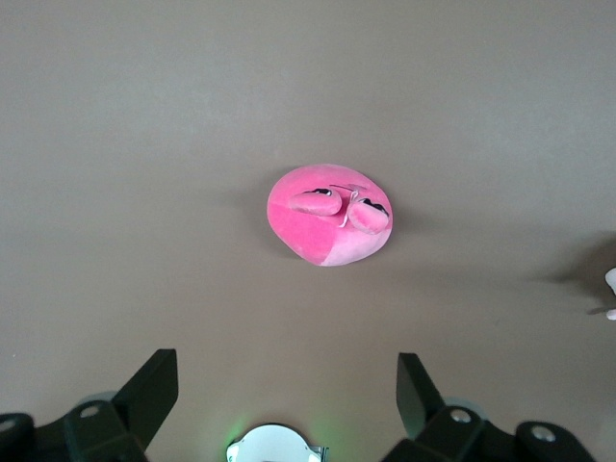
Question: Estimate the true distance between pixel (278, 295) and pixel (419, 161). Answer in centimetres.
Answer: about 33.0 cm

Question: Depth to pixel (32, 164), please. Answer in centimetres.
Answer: about 63.9 cm

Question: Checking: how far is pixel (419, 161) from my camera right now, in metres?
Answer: about 0.605 m

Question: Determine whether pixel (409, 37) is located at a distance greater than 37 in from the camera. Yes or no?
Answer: no

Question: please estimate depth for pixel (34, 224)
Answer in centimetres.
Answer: about 66.1 cm

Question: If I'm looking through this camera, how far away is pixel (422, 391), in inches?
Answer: about 4.7 in

